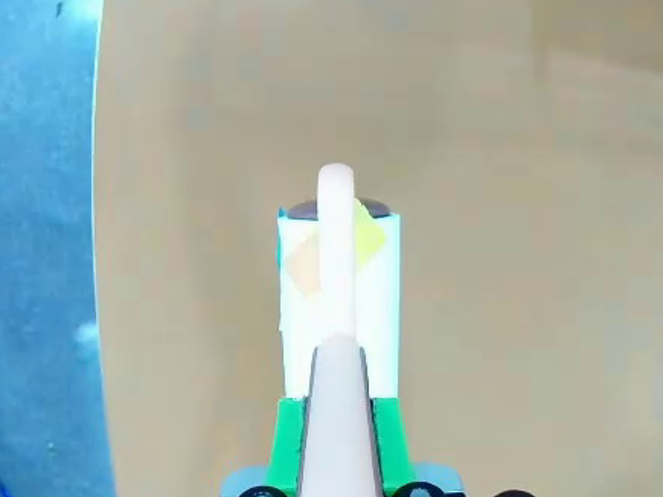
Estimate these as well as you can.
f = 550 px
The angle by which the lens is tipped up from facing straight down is 6 degrees.
